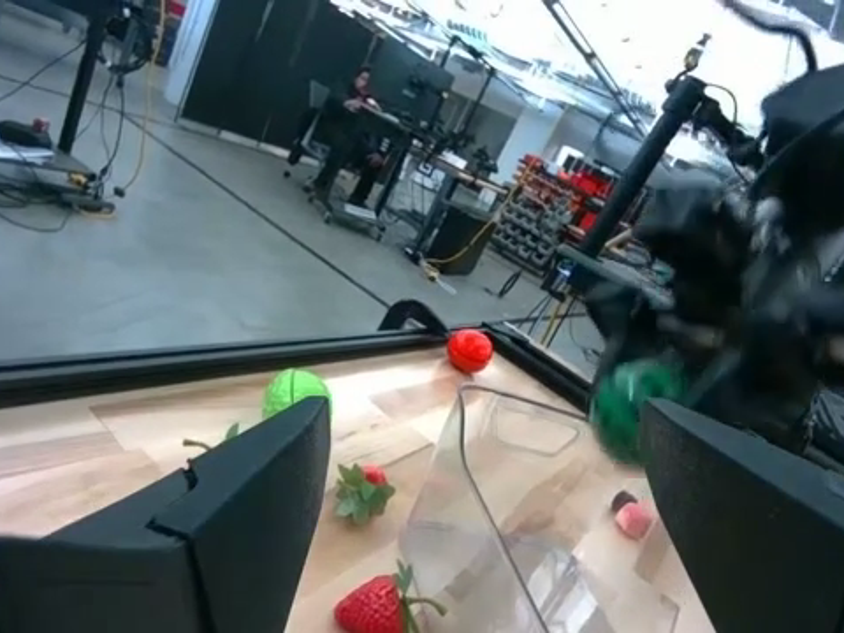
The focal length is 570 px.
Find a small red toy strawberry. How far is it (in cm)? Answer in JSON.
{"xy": [366, 491], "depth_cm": 33.2}
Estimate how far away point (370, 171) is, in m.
4.156
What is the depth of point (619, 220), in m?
1.156
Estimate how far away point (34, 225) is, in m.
2.131
